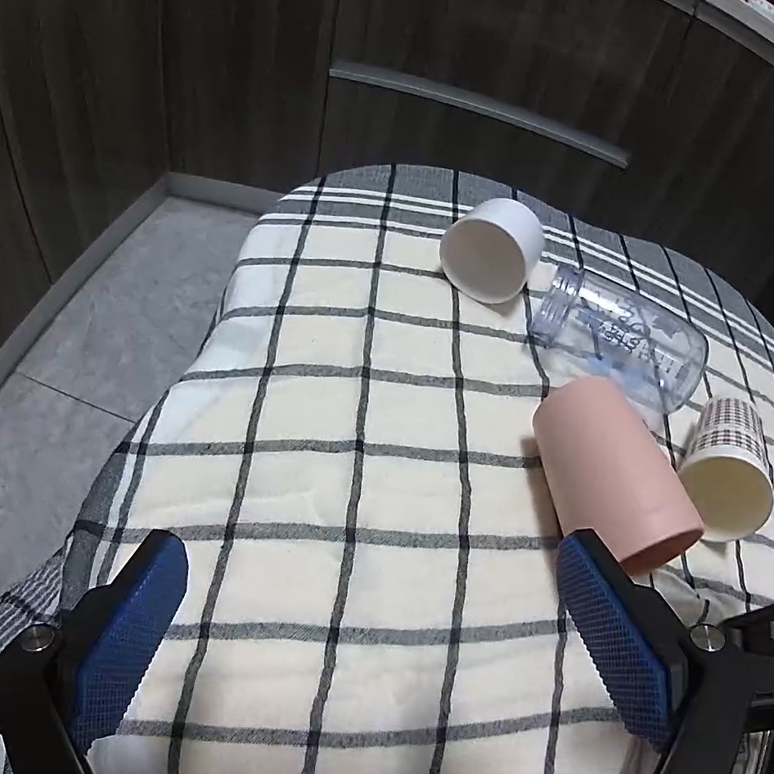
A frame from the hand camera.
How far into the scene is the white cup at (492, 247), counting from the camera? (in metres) Somewhere near 0.340 metres.
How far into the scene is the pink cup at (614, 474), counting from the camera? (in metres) Somewhere near 0.229 metres.
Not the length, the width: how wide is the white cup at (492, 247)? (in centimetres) 6.6 centimetres or so.
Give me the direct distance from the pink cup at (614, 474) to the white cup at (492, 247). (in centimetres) approx 18.7 centimetres
